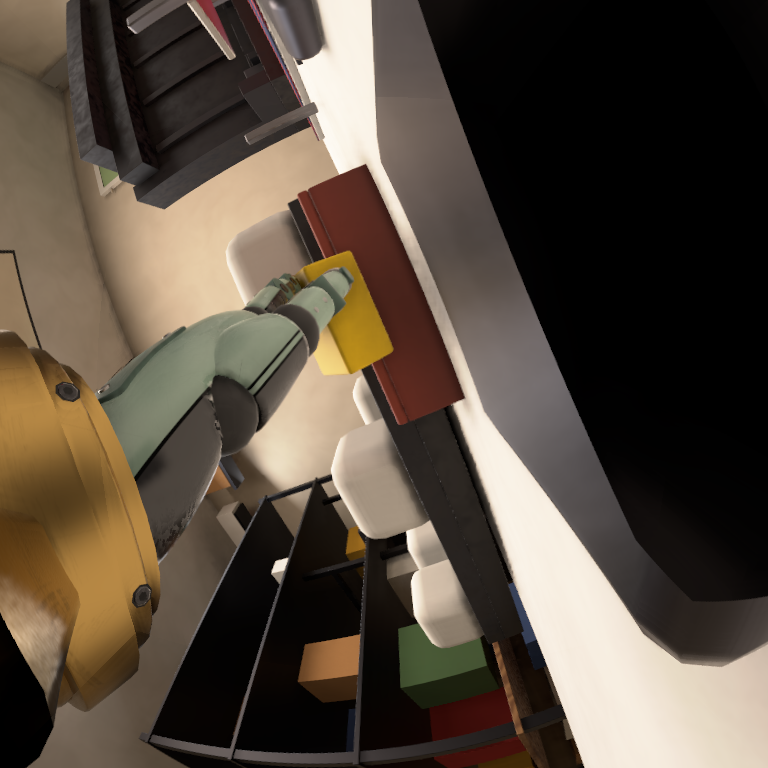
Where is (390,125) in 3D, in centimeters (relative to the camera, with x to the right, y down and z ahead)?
(0.1, -2.4, 2.8)

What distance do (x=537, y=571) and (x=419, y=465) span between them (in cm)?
28.2

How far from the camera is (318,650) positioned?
1.307 metres

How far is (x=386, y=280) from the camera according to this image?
236 mm

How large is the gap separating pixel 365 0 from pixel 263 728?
1.677 meters

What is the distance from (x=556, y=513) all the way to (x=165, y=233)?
130.00 inches

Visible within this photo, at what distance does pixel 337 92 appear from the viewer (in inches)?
6.70

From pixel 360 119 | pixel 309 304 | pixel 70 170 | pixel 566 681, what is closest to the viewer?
pixel 309 304

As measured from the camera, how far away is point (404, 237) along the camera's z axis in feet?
0.681

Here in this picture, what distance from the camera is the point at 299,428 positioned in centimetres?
291.3

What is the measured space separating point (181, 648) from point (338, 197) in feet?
9.751

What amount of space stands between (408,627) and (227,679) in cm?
110.4

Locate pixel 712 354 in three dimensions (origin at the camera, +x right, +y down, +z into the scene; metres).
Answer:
(0.029, -0.003, 0.023)

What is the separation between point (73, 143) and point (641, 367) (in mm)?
4574

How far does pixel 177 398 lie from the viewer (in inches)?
2.40

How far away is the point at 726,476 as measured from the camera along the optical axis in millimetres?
23

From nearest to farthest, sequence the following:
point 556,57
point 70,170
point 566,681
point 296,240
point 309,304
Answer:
1. point 556,57
2. point 309,304
3. point 566,681
4. point 296,240
5. point 70,170

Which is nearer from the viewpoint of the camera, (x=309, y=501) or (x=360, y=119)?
(x=360, y=119)

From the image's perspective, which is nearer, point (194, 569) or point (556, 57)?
point (556, 57)

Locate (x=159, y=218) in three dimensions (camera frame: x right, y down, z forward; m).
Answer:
(-1.891, -1.394, 2.454)

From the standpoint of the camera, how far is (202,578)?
2484 millimetres

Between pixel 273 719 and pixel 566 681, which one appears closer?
pixel 566 681

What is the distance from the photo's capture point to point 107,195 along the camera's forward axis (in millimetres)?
2364
